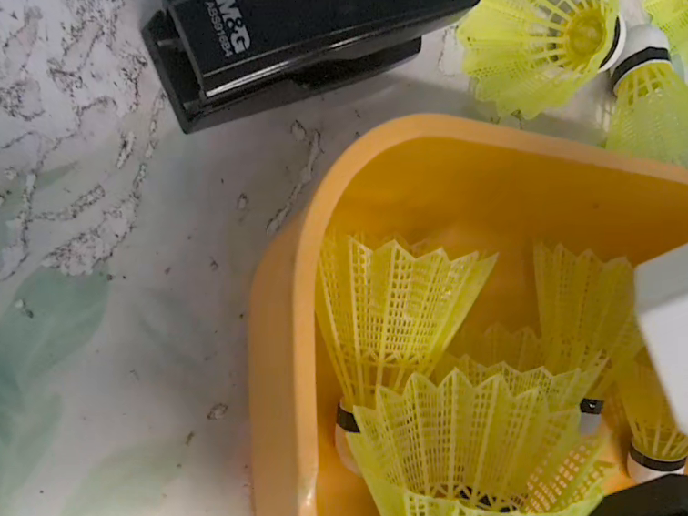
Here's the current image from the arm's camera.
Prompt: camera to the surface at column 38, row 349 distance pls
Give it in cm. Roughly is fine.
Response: Approximately 18 cm.

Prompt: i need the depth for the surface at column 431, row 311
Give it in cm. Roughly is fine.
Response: Its depth is about 18 cm.

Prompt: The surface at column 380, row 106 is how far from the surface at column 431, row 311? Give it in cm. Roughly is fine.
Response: That's roughly 9 cm.

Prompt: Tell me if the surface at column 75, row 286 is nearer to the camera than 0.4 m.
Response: Yes.

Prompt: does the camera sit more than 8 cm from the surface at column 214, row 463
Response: Yes.

